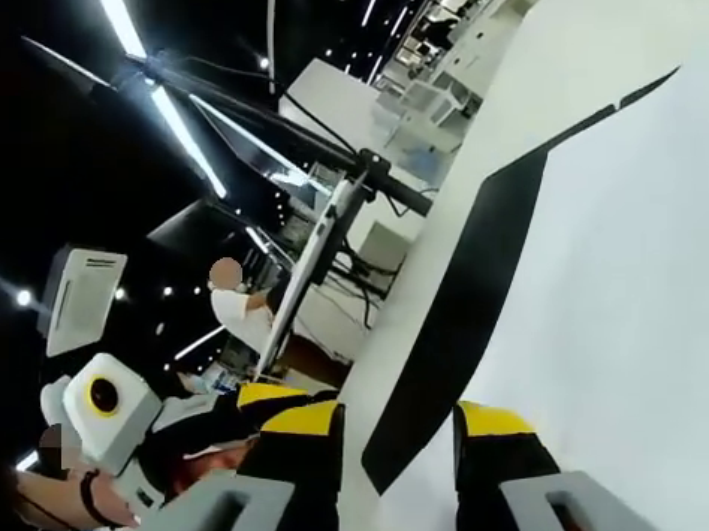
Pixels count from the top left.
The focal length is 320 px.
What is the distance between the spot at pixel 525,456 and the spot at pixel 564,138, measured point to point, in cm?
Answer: 24.9
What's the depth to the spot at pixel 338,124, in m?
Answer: 4.022
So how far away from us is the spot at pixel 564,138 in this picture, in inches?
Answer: 8.1
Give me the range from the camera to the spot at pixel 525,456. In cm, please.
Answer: 6.6
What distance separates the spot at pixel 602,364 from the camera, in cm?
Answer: 9.7
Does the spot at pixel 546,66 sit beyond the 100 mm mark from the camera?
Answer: yes
